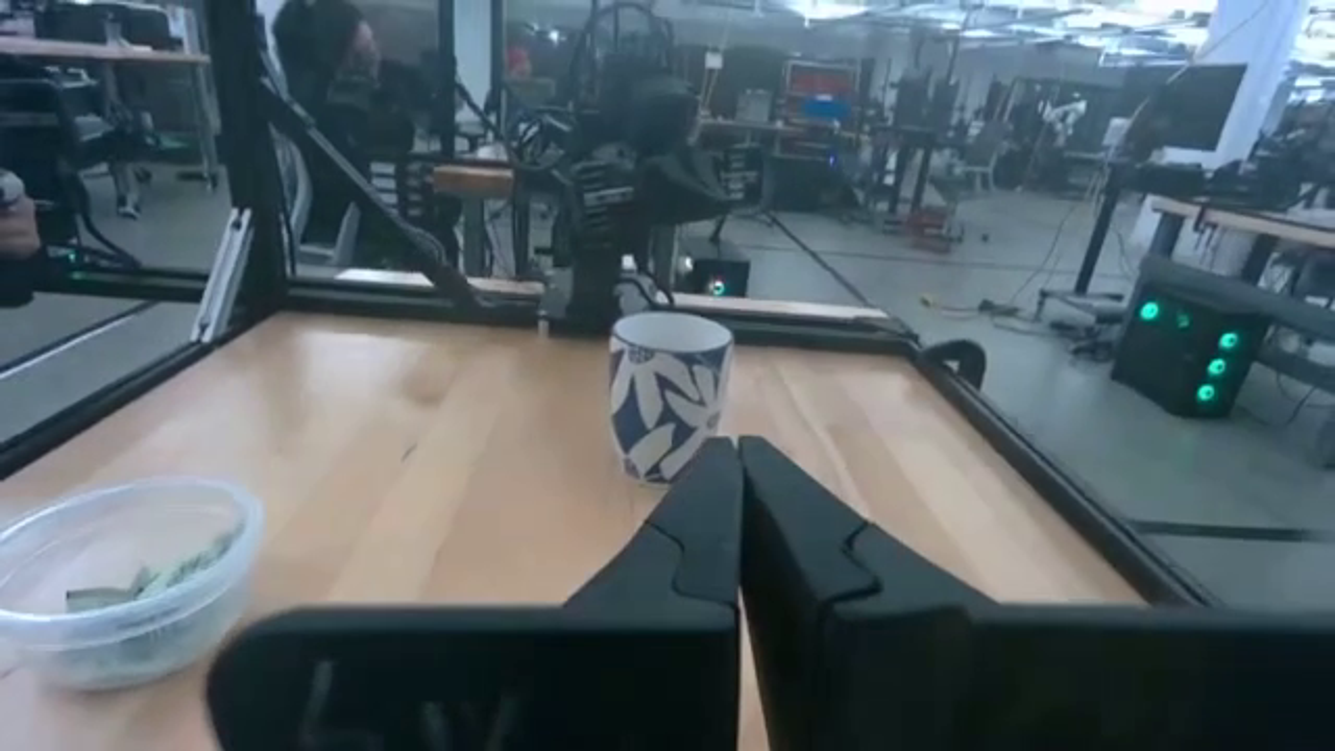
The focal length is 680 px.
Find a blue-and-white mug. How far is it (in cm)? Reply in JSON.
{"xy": [678, 397], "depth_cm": 44.4}
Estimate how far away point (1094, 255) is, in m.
4.611
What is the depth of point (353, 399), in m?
0.566
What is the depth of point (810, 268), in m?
4.849
